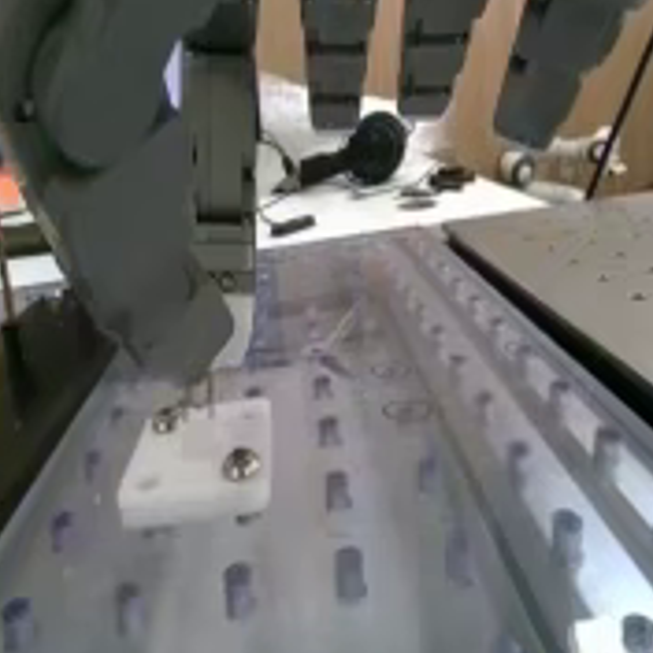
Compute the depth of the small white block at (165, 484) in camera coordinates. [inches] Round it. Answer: 5 inches
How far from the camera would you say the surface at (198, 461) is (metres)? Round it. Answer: 0.14 metres
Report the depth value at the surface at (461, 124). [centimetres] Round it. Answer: 248 centimetres
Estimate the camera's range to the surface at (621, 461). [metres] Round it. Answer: 0.13 metres
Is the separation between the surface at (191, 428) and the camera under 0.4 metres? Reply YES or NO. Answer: YES
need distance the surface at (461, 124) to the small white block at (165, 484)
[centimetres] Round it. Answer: 257 centimetres
